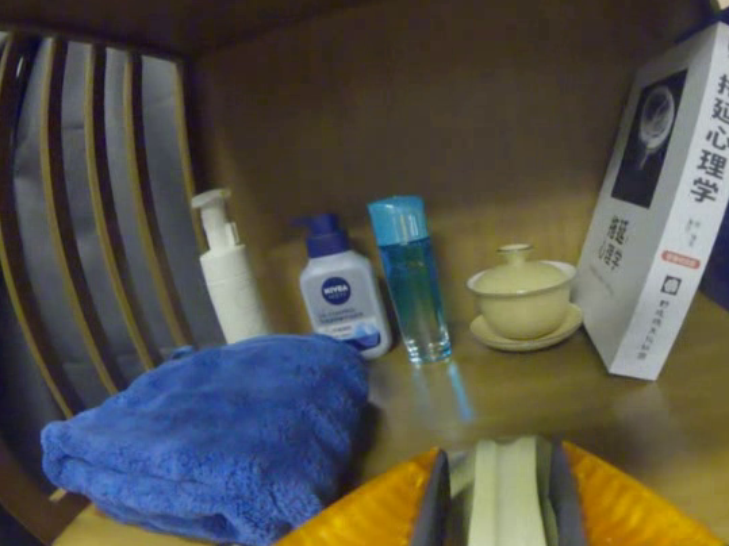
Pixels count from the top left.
Give me the range from the camera to the white pump bottle at (229,270). Measure in inches. No need to be exact. Number only. 14
Where along the depth axis is the saucer at (547,341), counting from the camera? Measure in inches. No need to be exact. Number only. 11
the depth at the folded blue towel at (225,437)? Measure in inches. No need to be exact. Number only. 7
Camera-to-surface at (357,441) range? Measure in inches. No need to be exact. Number only. 10
The surface at (484,489) is how far from the camera? Measure in inches. No need to be exact. Number only. 5
what depth is the surface at (304,210) at
Measure in inches. No need to be exact. Number only. 17
How far from the camera would you say the surface at (553,241) is? Measure in inches. No need to be exact. Number only. 15
What's the depth of the surface at (157,88) in this frame? Measure in inches. No need to be exact. Number only. 15
